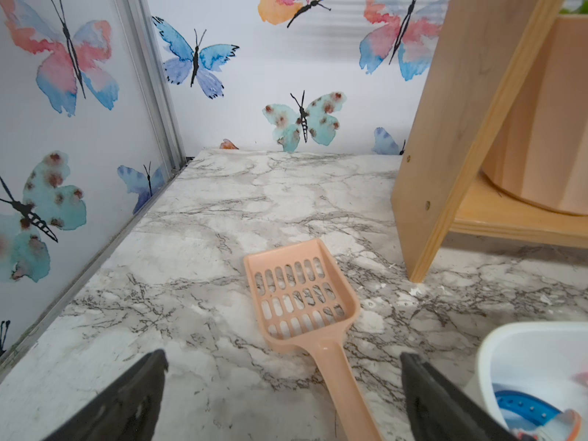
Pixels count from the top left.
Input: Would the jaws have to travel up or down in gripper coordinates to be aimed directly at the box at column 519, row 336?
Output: down
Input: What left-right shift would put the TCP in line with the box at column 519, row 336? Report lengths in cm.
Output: right: 14.5 cm
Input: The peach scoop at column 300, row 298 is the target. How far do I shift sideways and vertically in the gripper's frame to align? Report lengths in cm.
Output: right: 2.0 cm, down: 8.2 cm
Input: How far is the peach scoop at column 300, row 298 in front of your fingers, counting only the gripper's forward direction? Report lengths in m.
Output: 0.124 m
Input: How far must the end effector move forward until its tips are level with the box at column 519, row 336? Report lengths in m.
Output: 0.042 m
